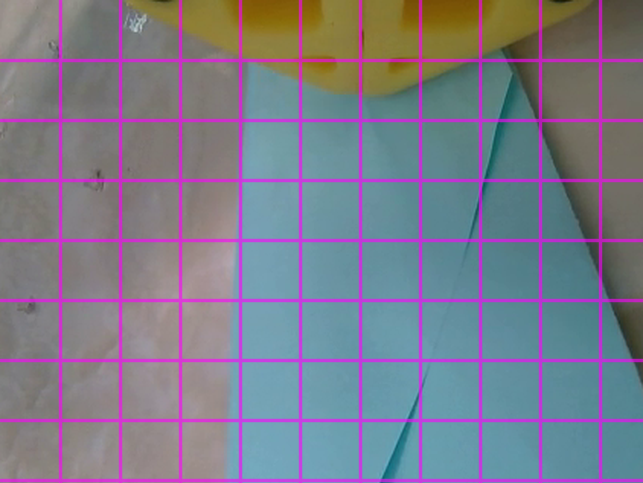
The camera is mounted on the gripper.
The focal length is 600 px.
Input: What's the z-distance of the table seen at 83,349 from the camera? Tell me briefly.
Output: The depth is 6.3 in.
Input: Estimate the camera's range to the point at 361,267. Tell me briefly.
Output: Maybe 3.6 in.
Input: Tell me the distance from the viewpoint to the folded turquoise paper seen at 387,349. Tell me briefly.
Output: I'd estimate 3.3 in.
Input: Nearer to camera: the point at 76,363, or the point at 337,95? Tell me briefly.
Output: It's the point at 337,95.
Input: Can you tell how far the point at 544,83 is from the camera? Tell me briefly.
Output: 3.0 in or so.
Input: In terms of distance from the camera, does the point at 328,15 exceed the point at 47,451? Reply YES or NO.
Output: NO
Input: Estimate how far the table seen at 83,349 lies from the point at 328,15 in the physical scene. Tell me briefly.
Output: That's roughly 4.9 in.
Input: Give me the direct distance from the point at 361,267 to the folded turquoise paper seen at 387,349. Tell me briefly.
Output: It comes to 0.5 in.
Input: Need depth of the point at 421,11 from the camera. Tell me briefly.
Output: 2.9 in from the camera.
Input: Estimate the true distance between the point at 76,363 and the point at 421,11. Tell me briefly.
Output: I get 5.2 in.
